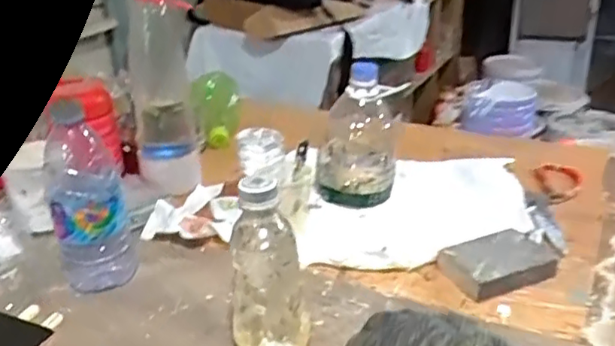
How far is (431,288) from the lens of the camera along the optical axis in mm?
594

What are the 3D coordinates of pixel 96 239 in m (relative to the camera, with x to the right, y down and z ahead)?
(-0.203, 0.064, 0.574)

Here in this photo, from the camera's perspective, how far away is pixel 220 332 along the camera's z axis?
1.759ft

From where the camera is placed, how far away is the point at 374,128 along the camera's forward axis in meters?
0.74

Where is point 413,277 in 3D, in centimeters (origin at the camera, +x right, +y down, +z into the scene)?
(11.0, 10.8, 61.8)

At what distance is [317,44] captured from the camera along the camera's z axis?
4.972ft

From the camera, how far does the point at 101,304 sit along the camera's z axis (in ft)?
1.90

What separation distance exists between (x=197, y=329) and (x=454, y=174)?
45.0 cm

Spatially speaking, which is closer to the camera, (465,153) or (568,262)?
(568,262)

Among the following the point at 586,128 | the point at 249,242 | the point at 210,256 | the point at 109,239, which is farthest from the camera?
the point at 586,128

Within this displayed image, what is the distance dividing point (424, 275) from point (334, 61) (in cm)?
105.2

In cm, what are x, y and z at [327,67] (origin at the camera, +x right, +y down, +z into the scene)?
(5.2, -27.4, 154.8)

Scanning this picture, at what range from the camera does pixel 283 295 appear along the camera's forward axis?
1.543 feet

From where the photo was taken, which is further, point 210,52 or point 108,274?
point 210,52

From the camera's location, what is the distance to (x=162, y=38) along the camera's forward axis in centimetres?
74.5

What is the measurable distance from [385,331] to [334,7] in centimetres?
132.6

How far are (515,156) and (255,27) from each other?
0.89m

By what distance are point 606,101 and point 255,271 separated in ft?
8.37

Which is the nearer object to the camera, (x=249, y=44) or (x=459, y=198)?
(x=459, y=198)

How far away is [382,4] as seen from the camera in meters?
2.03

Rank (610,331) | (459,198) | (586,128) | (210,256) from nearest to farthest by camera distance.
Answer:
(610,331)
(210,256)
(459,198)
(586,128)

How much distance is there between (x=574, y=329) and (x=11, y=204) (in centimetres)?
60.3

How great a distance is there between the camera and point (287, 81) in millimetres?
1632
